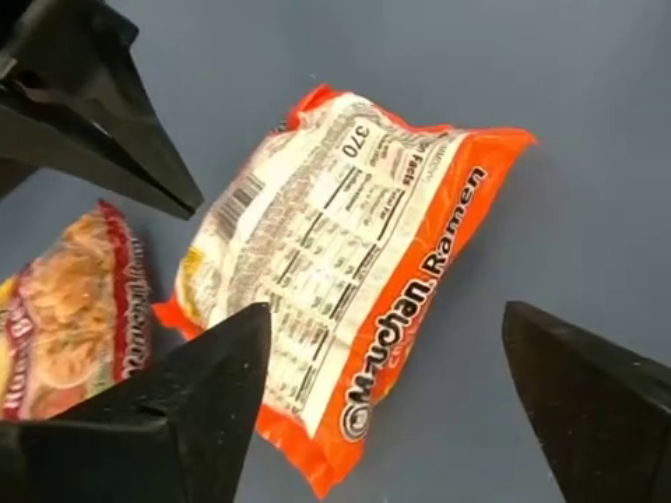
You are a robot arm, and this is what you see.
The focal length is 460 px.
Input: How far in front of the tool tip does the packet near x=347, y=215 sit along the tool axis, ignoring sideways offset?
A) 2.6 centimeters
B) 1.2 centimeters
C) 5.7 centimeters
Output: C
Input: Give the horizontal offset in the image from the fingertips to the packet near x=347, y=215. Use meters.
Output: 0.013 meters left
